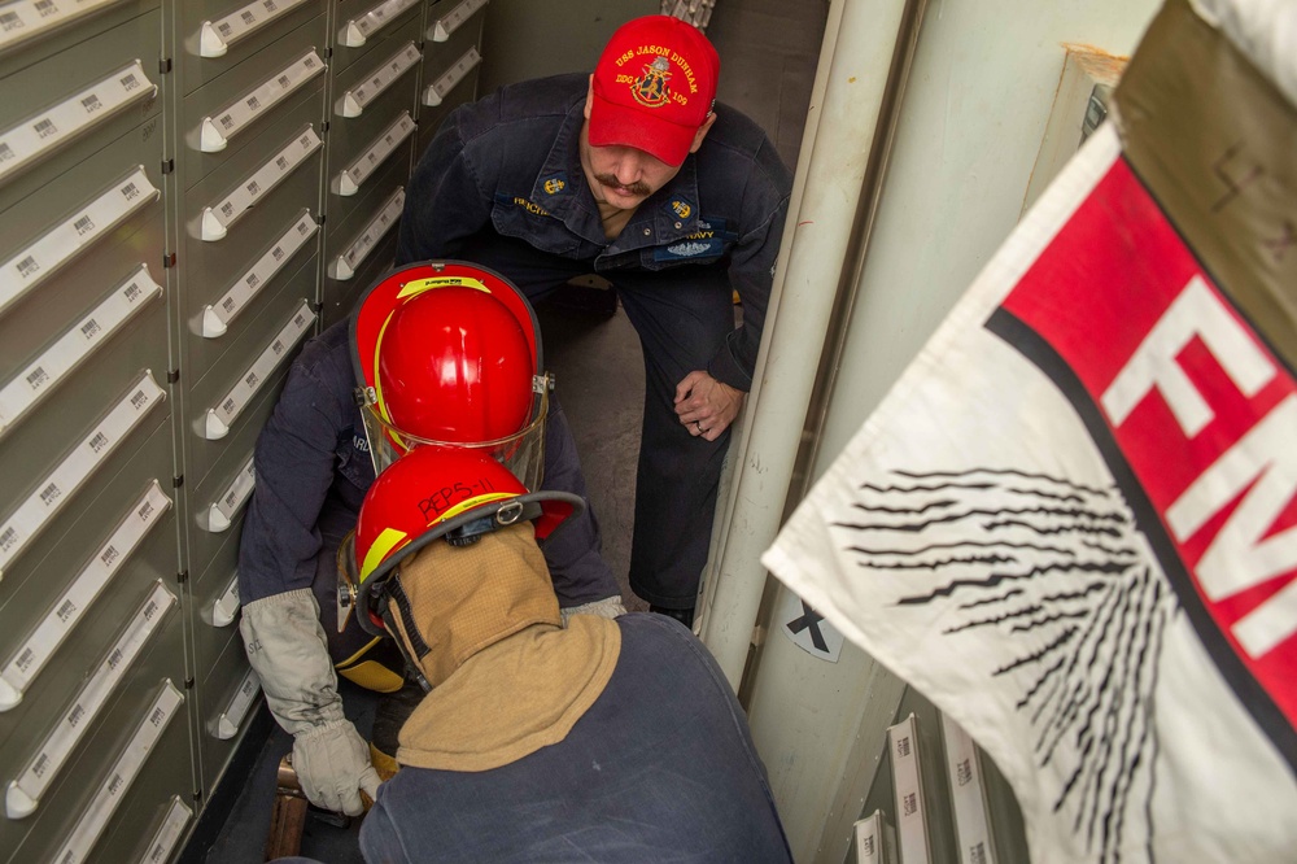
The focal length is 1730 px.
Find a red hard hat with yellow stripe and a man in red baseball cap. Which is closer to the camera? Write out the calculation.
Red hard hat with yellow stripe: at (437, 515), depth ≈ 223.7 cm
Man in red baseball cap: at (641, 234), depth ≈ 296.6 cm
Comparison: 223.7 < 296.6
Closer: red hard hat with yellow stripe
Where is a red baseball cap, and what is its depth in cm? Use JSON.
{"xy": [654, 87], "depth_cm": 269.8}
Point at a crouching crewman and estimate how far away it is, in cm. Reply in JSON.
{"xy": [540, 693], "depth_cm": 206.5}
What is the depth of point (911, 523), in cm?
158.5
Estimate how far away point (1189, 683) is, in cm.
143.8
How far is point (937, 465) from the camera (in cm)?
157.1
